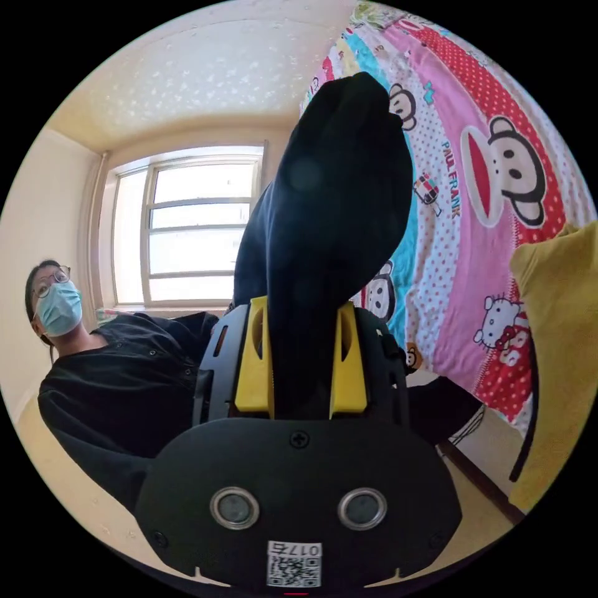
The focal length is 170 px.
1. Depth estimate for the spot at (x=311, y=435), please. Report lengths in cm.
4.6 cm
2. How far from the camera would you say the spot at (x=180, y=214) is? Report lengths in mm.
1471 mm
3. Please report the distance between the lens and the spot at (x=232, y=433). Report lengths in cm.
4.5 cm
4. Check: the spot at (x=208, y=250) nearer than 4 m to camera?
yes
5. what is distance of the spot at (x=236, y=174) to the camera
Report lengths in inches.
59.2 in
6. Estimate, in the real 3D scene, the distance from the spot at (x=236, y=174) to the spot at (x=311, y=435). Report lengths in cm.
219.0 cm
